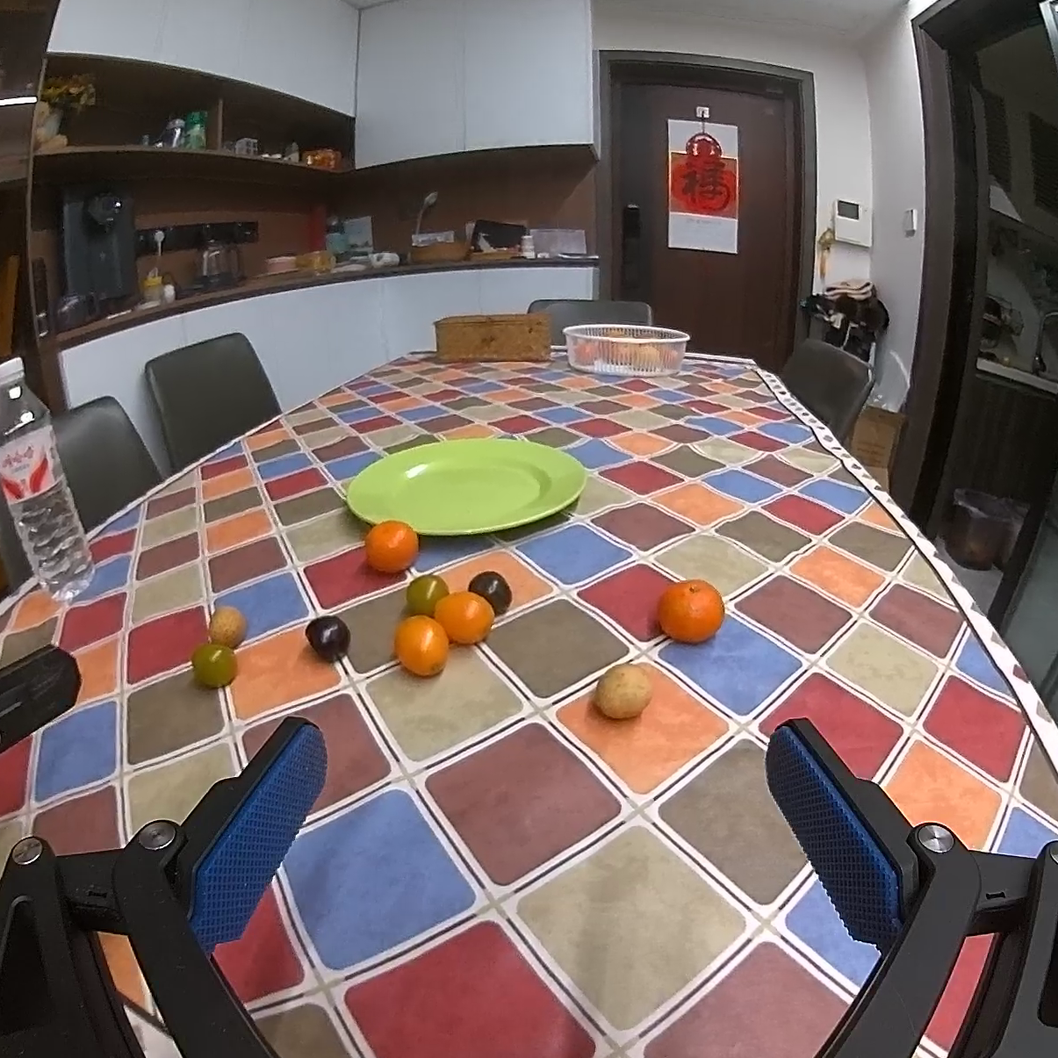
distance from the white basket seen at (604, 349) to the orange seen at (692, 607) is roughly 80.7 centimeters
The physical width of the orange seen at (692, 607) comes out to 4.0 centimeters.
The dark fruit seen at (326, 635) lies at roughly 30.0 centimeters from the camera.
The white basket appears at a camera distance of 99.0 centimeters.
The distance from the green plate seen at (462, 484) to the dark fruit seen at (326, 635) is 25.9 centimeters.
